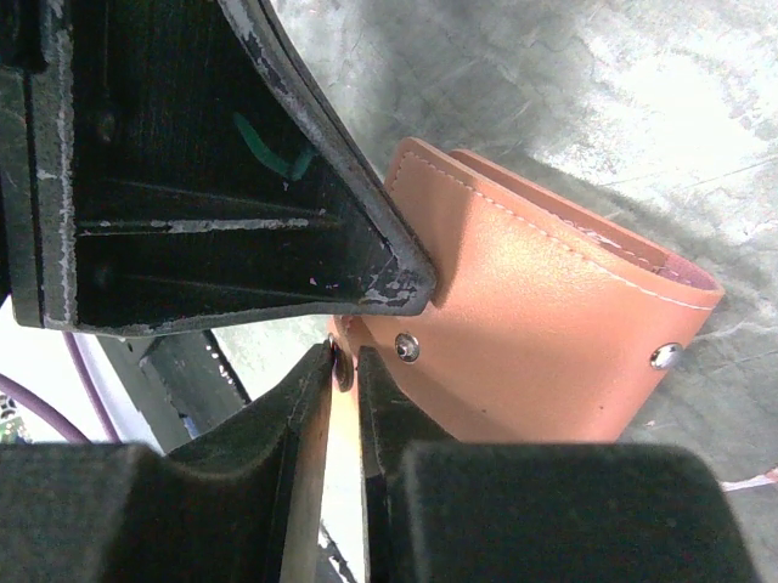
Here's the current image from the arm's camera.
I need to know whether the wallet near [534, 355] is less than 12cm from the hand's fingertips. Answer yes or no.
yes
